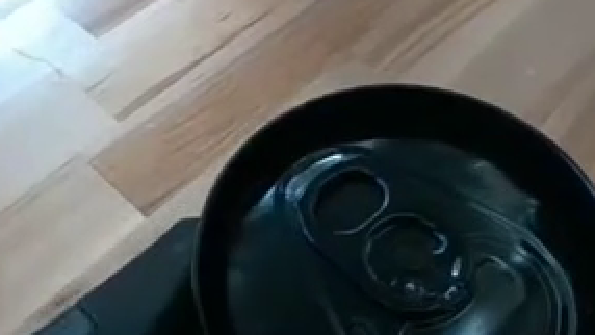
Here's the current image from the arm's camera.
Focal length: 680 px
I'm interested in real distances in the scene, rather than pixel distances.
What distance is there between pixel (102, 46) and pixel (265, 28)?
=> around 3.0 in
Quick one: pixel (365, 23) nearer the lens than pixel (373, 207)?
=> nope
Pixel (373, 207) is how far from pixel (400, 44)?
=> around 9.2 in
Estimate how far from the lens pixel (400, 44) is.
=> around 12.3 in
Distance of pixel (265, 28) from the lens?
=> around 12.5 in
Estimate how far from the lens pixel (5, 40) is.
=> around 12.4 in
